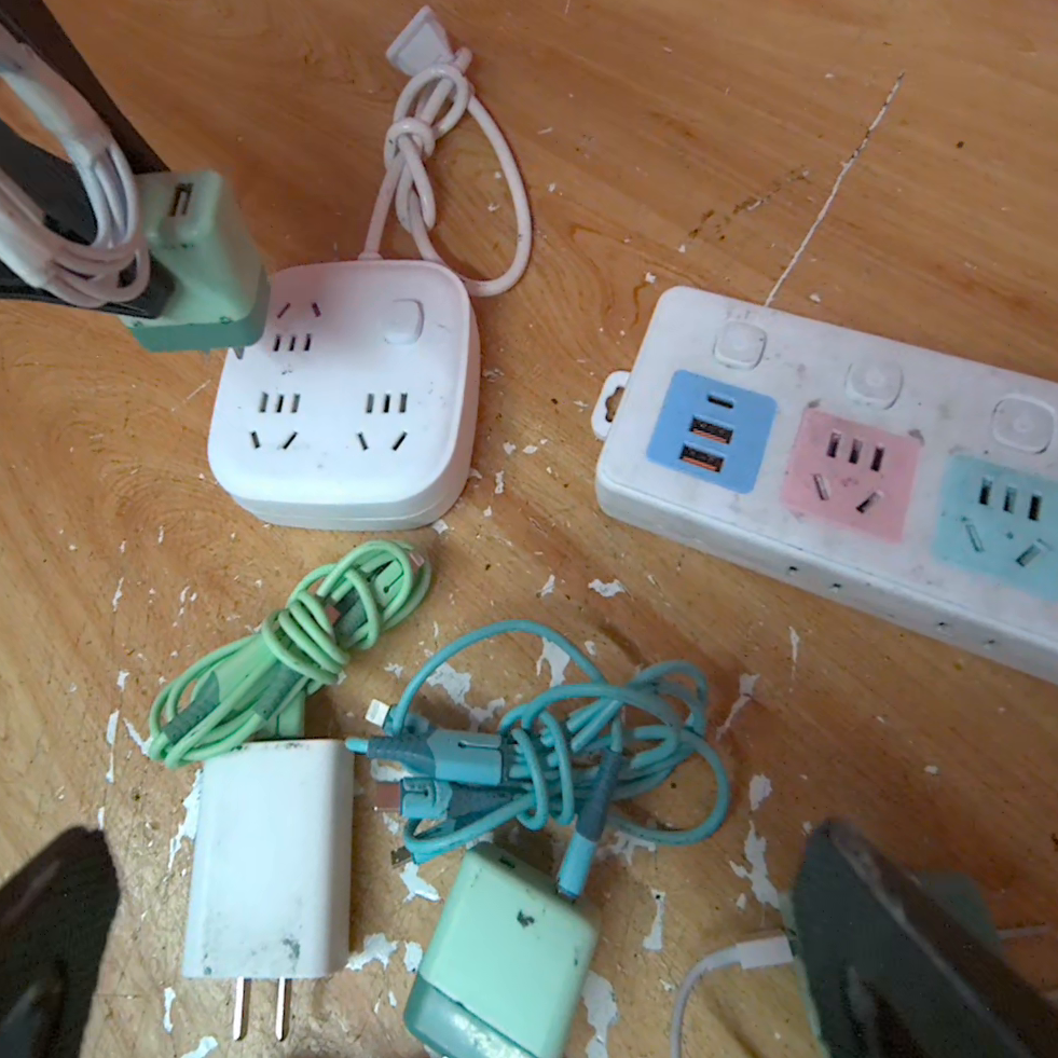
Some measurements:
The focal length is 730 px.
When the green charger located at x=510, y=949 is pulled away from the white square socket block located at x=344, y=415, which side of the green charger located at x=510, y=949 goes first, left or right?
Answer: right
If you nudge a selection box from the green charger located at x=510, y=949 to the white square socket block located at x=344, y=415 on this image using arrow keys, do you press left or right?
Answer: left
